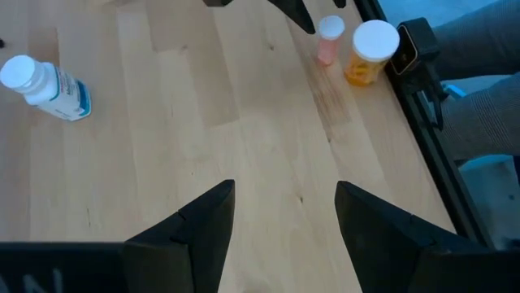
[request] Of the pink-red bottle at pixel x=331, y=28 or the white bottle at pixel x=53, y=90, which would a right-moving sweep hit last?
[reply] the pink-red bottle
[request] Would a block dropped immediately to the image-left of the white bottle at pixel x=53, y=90 crowd the space between the white bottle at pixel x=53, y=90 and the pink-red bottle at pixel x=331, y=28?
[reply] no
